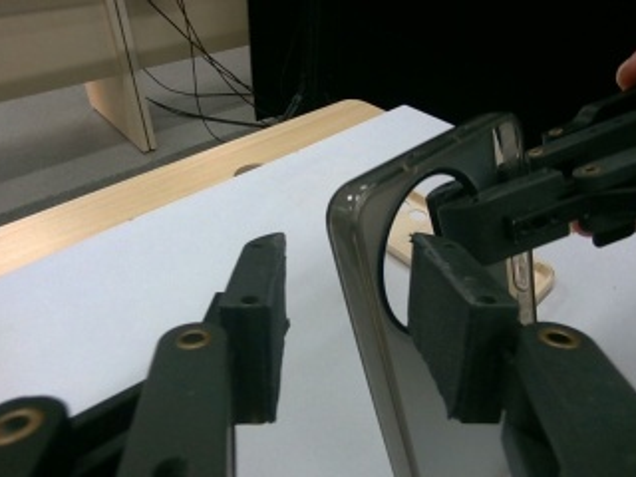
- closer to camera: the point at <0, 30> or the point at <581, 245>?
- The point at <581, 245>
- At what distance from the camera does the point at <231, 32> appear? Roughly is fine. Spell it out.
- One hundred seventy centimetres
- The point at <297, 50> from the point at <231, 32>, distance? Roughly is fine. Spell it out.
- Thirty-nine centimetres
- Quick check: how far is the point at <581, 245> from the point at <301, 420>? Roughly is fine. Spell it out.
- Thirty centimetres
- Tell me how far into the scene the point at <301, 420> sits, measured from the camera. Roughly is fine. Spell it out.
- Twenty-six centimetres
